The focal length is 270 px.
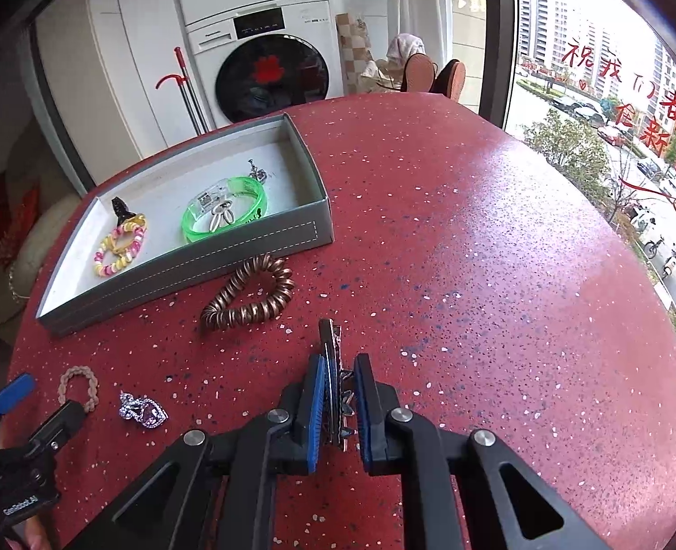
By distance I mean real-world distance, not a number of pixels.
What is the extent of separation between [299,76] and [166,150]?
871 millimetres

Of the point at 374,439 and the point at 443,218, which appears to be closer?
the point at 374,439

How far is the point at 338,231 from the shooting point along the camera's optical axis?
19.7 cm

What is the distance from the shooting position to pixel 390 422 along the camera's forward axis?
2.85 inches

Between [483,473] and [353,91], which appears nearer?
[483,473]

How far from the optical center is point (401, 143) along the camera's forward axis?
0.928 ft

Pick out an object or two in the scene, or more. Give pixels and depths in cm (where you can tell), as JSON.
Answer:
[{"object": "brown spiral hair tie", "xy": [251, 297]}, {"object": "silver hair clip", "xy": [333, 346], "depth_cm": 12.6}, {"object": "braided tan bracelet", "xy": [78, 386]}, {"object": "purple brooch", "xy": [143, 411], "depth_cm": 11.4}, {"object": "grey tray", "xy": [175, 275], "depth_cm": 16.4}]

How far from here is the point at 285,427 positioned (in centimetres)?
7.2

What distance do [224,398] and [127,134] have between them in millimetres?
1094

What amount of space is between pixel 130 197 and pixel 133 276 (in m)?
0.230

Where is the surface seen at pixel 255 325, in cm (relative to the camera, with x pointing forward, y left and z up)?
(15.5, 4.9, -3.0)

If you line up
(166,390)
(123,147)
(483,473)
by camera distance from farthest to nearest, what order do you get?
(123,147)
(166,390)
(483,473)

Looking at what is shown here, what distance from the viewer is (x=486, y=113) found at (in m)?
0.825

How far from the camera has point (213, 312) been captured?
138mm

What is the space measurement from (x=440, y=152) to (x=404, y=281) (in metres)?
0.188

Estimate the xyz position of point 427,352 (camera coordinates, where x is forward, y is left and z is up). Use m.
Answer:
(0.134, -0.047, -0.040)

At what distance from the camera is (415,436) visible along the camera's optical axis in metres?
0.065

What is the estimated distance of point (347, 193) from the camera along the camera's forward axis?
22.6 cm
